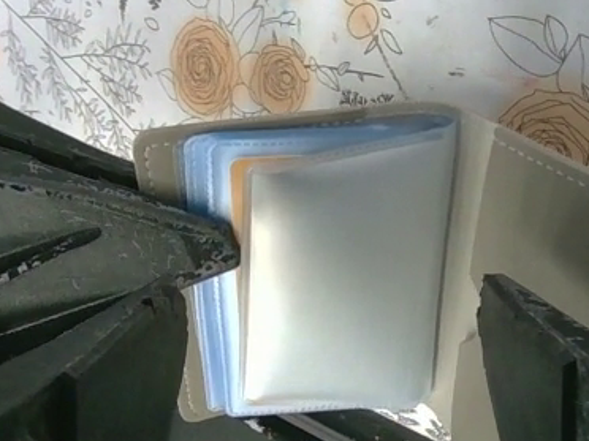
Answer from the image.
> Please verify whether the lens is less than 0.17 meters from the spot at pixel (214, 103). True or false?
False
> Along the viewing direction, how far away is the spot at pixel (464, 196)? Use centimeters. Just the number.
17.7
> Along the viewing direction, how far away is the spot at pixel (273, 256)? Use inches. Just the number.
7.0
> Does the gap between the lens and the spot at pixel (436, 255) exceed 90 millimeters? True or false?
True
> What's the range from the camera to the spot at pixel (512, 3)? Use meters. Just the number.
0.192
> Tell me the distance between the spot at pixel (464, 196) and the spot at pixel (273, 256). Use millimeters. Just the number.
52
